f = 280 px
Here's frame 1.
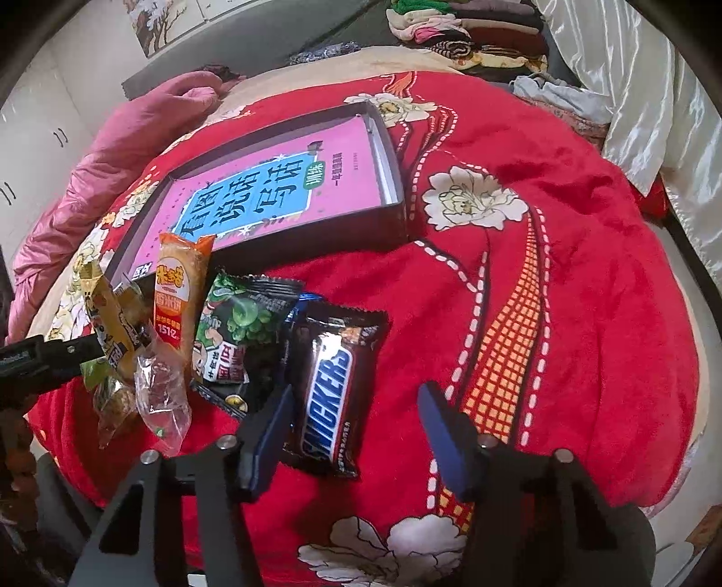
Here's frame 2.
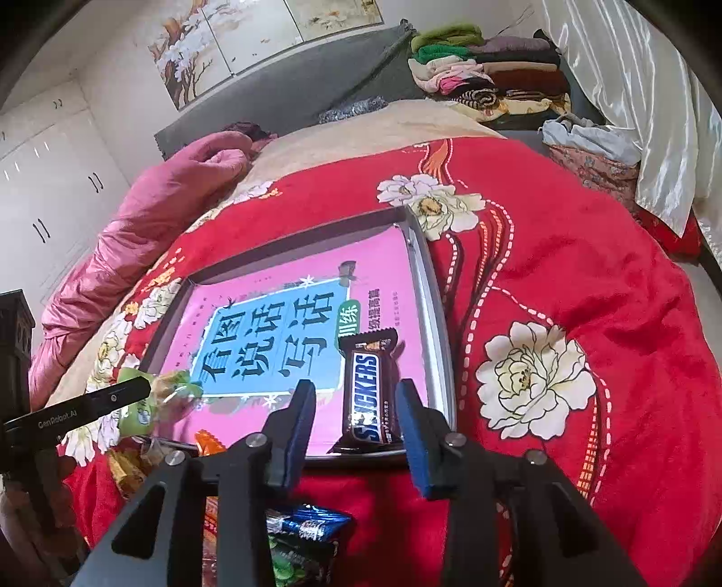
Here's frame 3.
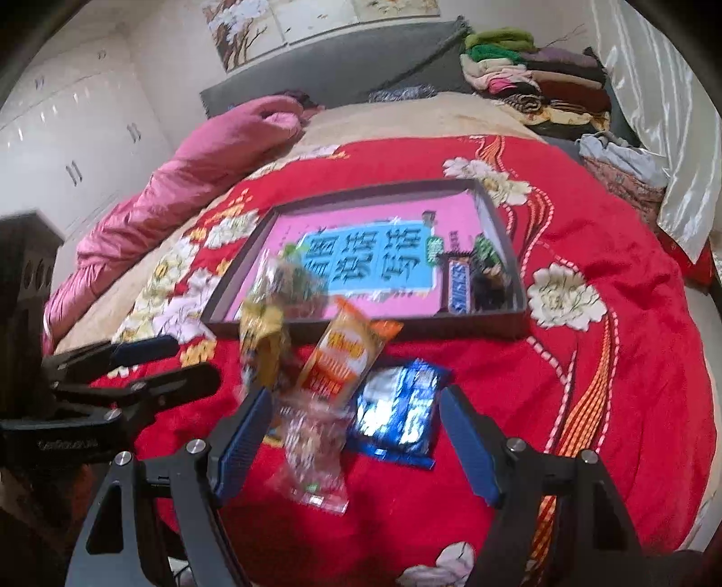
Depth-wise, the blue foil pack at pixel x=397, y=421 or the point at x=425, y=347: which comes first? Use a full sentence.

Looking at the blue foil pack at pixel x=397, y=421 and the point at x=425, y=347, what sits nearer the lens is the blue foil pack at pixel x=397, y=421.

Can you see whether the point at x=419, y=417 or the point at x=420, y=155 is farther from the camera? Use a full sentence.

Of the point at x=419, y=417 and the point at x=420, y=155, the camera is farther from the point at x=420, y=155.

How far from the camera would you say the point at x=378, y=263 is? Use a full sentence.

The photo places the point at x=378, y=263 at a depth of 28 centimeters.

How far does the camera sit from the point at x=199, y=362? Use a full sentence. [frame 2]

The z-distance from the camera to the point at x=199, y=362 is 25 centimeters.

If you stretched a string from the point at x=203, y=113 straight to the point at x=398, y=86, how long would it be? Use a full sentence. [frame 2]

A string stretched from the point at x=203, y=113 to the point at x=398, y=86 would measure 147 centimeters.

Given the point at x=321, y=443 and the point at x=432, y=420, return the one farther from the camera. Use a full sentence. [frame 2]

Of the point at x=321, y=443 and the point at x=432, y=420, the one sitting further away is the point at x=321, y=443.

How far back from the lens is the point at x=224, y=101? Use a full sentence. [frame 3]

The point at x=224, y=101 appears at a camera distance of 155 centimeters.

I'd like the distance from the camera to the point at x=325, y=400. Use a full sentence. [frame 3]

The point at x=325, y=400 has a depth from the camera of 18 centimeters.

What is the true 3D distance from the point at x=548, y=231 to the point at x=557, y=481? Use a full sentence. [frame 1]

The distance from the point at x=548, y=231 to the point at x=557, y=481 is 16 centimeters.

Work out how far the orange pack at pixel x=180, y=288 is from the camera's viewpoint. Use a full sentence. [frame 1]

The distance between the camera and the orange pack at pixel x=180, y=288 comes out to 14 centimeters.

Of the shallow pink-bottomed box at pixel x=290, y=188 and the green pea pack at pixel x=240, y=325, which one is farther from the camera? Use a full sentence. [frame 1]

When the green pea pack at pixel x=240, y=325 and the shallow pink-bottomed box at pixel x=290, y=188 are compared by camera distance, the farther is the shallow pink-bottomed box.

